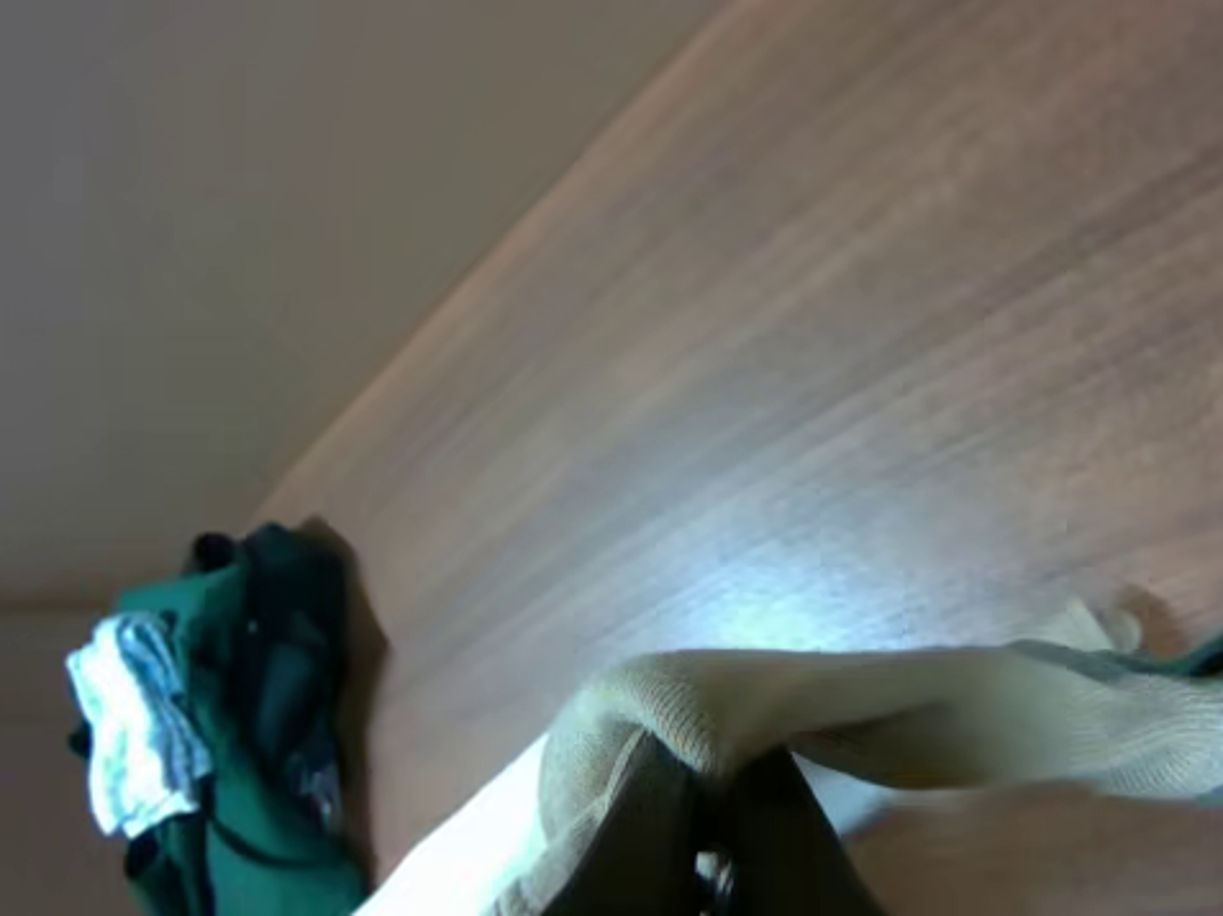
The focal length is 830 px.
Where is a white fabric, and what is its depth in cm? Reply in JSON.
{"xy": [149, 753], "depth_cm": 55.4}
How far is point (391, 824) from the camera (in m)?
0.568
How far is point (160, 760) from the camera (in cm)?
55.1
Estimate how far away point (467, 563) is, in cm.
53.8
